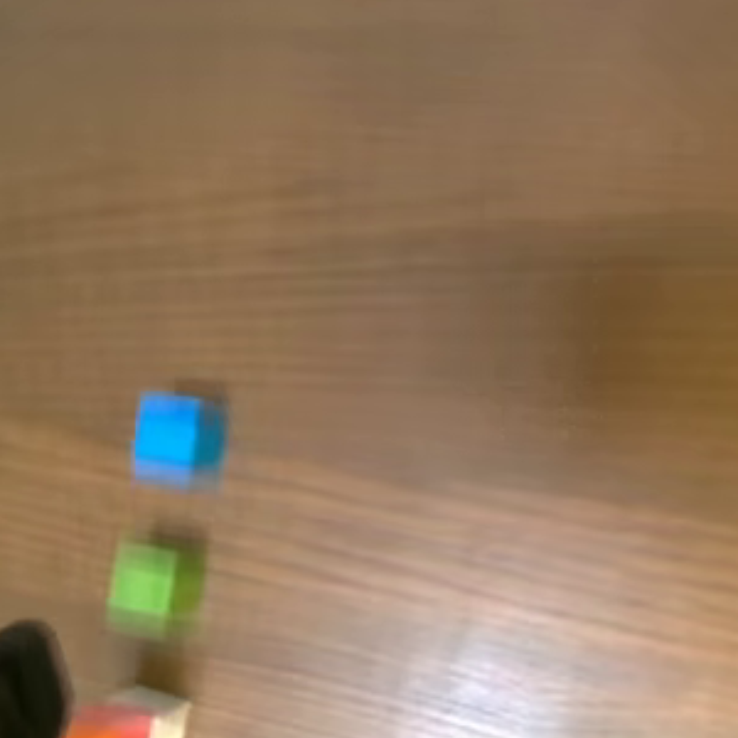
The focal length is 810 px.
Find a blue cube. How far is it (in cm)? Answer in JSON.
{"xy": [180, 436], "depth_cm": 33.2}
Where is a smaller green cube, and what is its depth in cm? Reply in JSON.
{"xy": [158, 569], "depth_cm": 33.5}
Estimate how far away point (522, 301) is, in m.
0.34
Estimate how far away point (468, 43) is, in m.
0.37
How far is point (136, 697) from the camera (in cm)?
33.3
